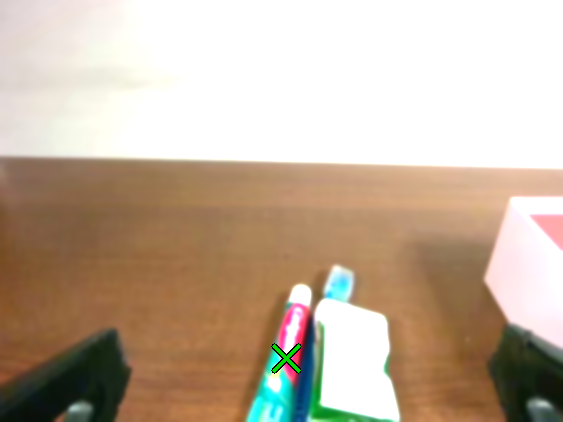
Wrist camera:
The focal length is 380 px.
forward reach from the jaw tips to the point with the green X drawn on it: 12.5 centimetres
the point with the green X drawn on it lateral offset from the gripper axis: 1.8 centimetres to the left
